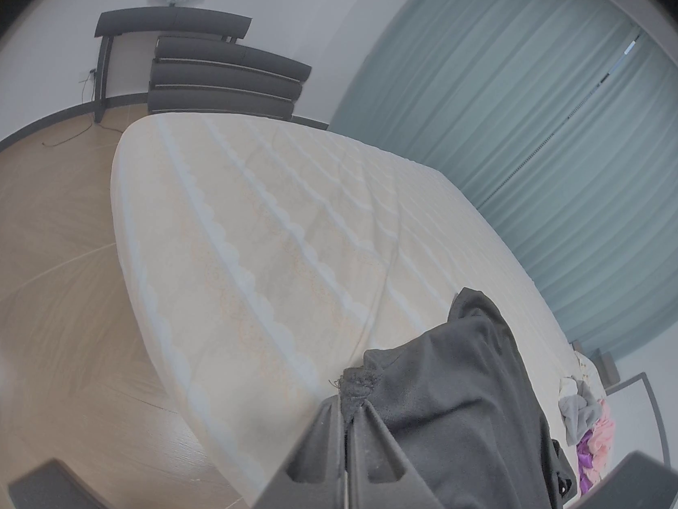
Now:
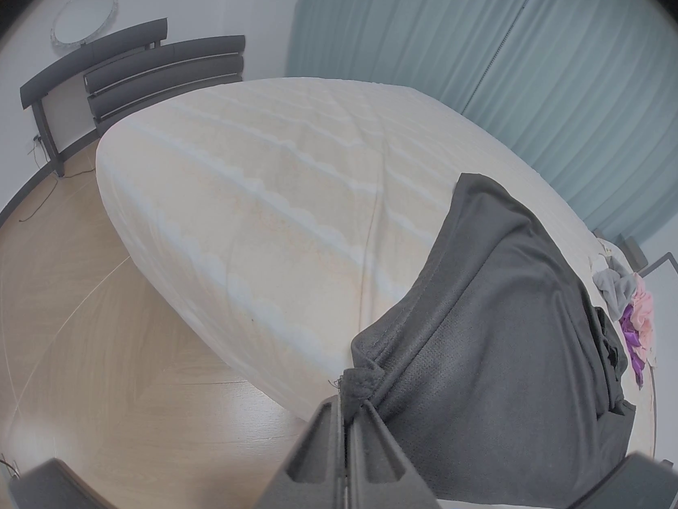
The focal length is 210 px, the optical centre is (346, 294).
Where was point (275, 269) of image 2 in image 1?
[238, 395]
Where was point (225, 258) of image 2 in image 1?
[192, 363]
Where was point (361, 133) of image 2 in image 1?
[375, 231]
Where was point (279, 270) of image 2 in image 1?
[241, 397]
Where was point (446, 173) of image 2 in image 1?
[444, 291]
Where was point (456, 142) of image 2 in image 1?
[464, 248]
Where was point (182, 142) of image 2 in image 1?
[193, 185]
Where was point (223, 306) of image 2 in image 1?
[181, 403]
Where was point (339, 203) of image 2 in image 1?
[325, 326]
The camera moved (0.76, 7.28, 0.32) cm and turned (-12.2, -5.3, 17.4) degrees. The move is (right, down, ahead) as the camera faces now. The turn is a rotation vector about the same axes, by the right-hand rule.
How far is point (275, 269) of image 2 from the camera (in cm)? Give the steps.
In image 1: (238, 395)
Lens distortion: too large to triangulate
Estimated depth ≈ 13.8 cm
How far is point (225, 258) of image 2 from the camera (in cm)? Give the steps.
In image 1: (192, 363)
Lens distortion: too large to triangulate
Estimated depth ≈ 13.5 cm
